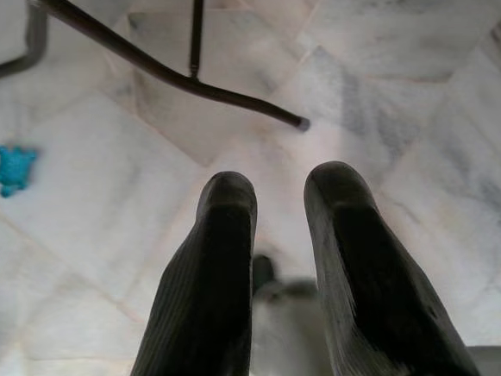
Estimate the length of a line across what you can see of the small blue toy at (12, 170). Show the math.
Actual size ≈ 9.2 cm
Opposite edges: (7, 197), (17, 145)
Size in the image = √((17 − 7)² + (197 − 145)²) = 53 px
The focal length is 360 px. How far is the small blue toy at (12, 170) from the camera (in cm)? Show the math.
Distance = focal length × actual size / size in the image = 360 × 9.2 / 53 = 62.5 cm
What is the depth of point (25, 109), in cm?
64.7
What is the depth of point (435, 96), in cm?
70.7
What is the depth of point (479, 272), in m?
0.663
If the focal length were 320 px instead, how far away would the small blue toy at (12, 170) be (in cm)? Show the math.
Distance = focal length × actual size / size in the image = 320 × 9.2 / 53 = 55.5 cm
